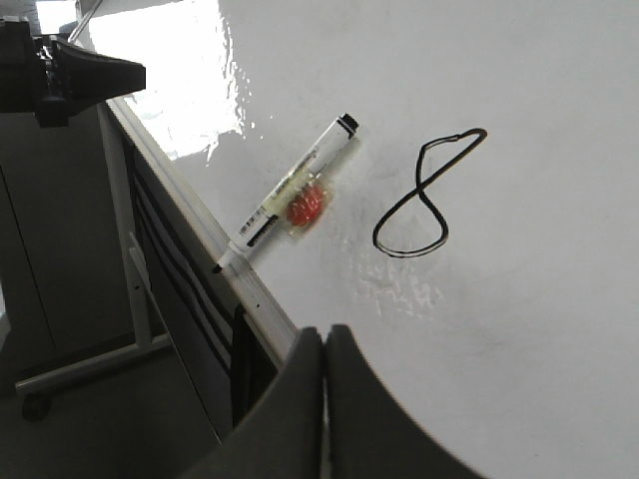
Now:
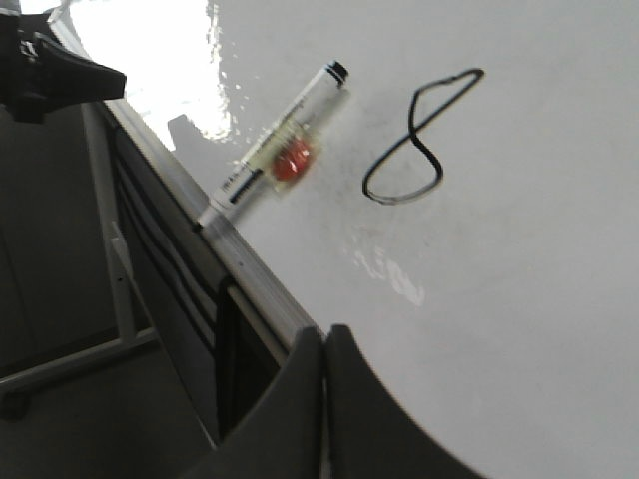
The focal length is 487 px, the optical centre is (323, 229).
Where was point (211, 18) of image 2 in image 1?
[227, 52]
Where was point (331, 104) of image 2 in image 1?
[343, 152]
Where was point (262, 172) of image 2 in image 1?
[277, 217]
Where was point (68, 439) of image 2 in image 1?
[87, 441]
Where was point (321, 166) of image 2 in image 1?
[334, 213]
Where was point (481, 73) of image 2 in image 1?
[484, 133]
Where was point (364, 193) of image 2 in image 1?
[374, 244]
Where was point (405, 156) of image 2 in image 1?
[413, 210]
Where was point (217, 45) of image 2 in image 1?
[232, 81]
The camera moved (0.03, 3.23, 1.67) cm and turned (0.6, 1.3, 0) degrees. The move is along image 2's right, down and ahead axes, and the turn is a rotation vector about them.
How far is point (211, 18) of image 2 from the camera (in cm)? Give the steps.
Match in image 1: (227, 52)
Lens distortion: small
With the camera's turn undone = (227, 52) rotated by (-0.6, -1.3, 0) degrees = (216, 57)
Shift in y = 57 - 18 = 39 px
Pixels from centre = 57 - 229 = -172 px
Depth = (focal length * move down - pixels from centre * move ahead) / shift = (487 * 3.23 - (-172) * 1.67) / 39 = (1573.01 - (-287.24)) / 39 = 1860.25 / 39 = 47.7 cm
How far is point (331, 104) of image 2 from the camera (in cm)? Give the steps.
Match in image 1: (343, 152)
Lens distortion: small
With the camera's turn undone = (343, 152) rotated by (-0.6, -1.3, 0) degrees = (332, 157)
Shift in y = 157 - 104 = 53 px
Pixels from centre = 157 - 229 = -72 px
Depth = (focal length * move down - pixels from centre * move ahead) / shift = (487 * 3.23 - (-72) * 1.67) / 53 = (1573.01 - (-120.24)) / 53 = 1693.25 / 53 = 31.9 cm
